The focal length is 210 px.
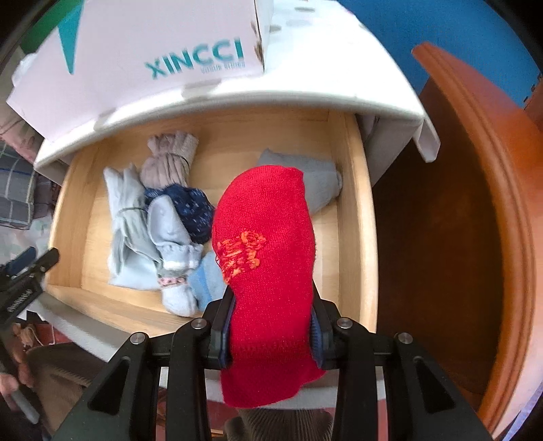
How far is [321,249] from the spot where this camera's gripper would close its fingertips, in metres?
0.17

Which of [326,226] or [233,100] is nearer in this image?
[233,100]

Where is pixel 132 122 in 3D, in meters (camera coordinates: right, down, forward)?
(-0.140, -0.111, 0.159)

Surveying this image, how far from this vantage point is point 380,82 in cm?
14.5

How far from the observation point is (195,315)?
255 millimetres

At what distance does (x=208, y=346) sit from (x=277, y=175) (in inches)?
3.67

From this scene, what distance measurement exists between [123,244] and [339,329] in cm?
26.8

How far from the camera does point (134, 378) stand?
43 mm

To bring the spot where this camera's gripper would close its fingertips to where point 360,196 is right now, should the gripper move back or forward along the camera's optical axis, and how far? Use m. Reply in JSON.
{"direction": "forward", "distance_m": 0.074}

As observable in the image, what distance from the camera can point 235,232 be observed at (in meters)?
0.10

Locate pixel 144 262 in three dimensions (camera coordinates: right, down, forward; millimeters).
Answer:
(-164, 43, 239)

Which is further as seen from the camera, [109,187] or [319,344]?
[109,187]

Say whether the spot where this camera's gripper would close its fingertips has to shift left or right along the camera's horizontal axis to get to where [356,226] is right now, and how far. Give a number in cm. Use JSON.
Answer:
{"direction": "right", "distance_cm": 9.3}

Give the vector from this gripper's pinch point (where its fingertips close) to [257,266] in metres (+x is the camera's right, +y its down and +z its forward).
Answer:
(-0.006, -0.020, -0.033)

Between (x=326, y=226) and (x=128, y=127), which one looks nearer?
(x=128, y=127)

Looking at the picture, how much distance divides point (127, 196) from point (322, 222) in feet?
0.98

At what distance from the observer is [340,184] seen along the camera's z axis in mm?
259

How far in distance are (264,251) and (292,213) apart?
0.03 metres

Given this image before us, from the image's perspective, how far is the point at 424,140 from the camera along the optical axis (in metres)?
0.17

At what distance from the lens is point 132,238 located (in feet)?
0.78

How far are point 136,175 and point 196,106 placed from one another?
194 mm

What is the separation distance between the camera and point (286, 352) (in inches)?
3.01

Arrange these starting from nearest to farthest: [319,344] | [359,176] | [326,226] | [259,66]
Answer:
[319,344], [259,66], [359,176], [326,226]

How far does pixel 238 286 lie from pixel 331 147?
0.965ft

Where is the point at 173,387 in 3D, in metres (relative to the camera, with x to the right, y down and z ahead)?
(-0.028, 0.046, 0.043)

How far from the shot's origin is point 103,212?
312 millimetres

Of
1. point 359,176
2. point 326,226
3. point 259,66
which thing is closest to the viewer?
point 259,66
